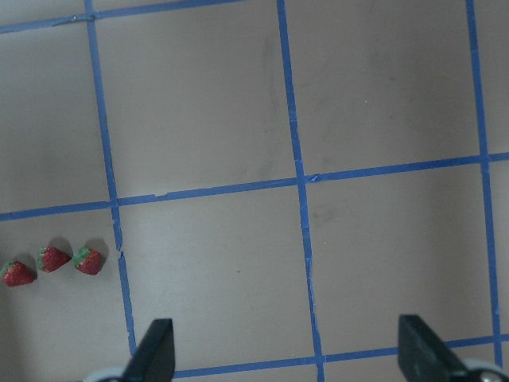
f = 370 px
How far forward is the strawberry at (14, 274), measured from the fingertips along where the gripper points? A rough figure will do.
About 11 inches, forward only.
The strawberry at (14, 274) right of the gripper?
no
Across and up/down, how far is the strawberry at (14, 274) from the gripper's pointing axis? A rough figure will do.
You'd move 12 inches to the left and 3 inches down.
